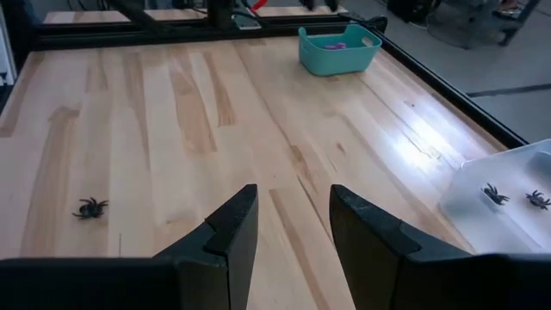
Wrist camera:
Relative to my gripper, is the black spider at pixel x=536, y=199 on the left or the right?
Confirmed: right.
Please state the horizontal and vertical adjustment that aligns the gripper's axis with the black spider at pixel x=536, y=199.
Move 336 millimetres right and 129 millimetres down.
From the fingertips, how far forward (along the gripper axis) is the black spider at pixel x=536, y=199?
About 224 millimetres, forward only.
